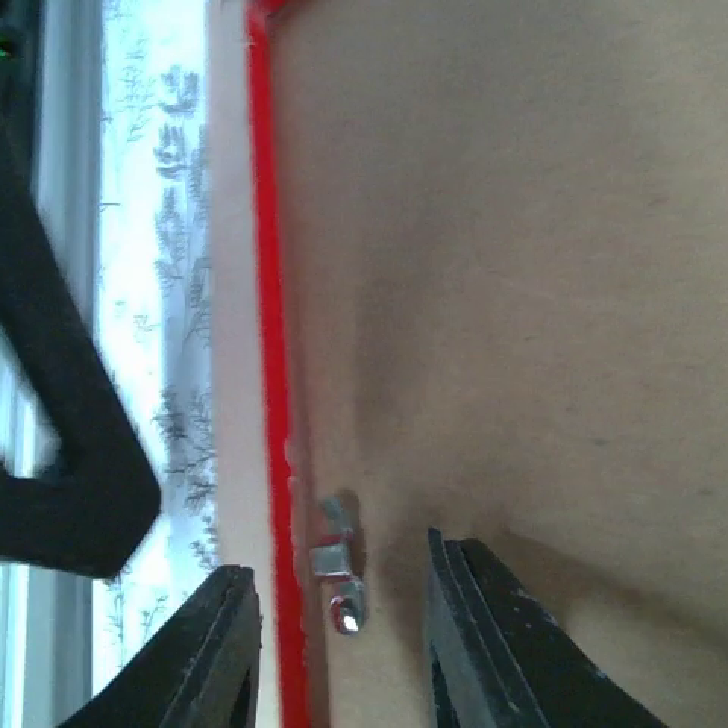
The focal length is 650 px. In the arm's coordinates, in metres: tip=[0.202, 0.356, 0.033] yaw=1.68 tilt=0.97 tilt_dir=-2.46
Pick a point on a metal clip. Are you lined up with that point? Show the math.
Metal clip: at (334, 552)
Where the gripper would land if lowered vertically: (415, 599)
Error right in the picture ≈ -0.016 m
Error up in the picture ≈ 0.008 m
Picture right, in the arm's axes = (cos(yaw), sin(yaw)) = (cos(1.68), sin(1.68)) = (-0.109, 0.994)
Picture up, in the arm's axes = (-sin(yaw), cos(yaw)) = (-0.994, -0.109)
Move = error right × picture right + error up × picture up = -0.016 × (-0.109, 0.994) + 0.008 × (-0.994, -0.109) = (-0.006, -0.017) m
Goal = tip + move = (0.202, 0.356) + (-0.006, -0.017) = (0.196, 0.339) m
Distance to move = √((-0.006)² + (-0.017)²) = 0.018 m
Lined up (within 0.02 m)? 0.018 < 0.02, so yes
